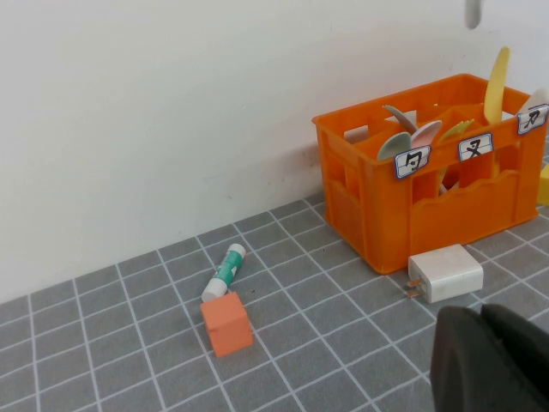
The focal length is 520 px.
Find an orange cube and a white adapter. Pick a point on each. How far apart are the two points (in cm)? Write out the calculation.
Orange cube: pixel (224, 313), depth ≈ 46.4 cm
White adapter: pixel (447, 272), depth ≈ 48.3 cm
Gap across the image ≈ 20.8 cm
Depth gap = 48.3 - 46.4 = 1.9 cm
Straight-line distance = √(gap across the image² + depth gap²) = √(20.8² + 1.9²) = 20.9 cm
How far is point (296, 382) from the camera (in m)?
0.434
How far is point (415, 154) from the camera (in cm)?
47.2
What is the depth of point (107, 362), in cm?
48.4
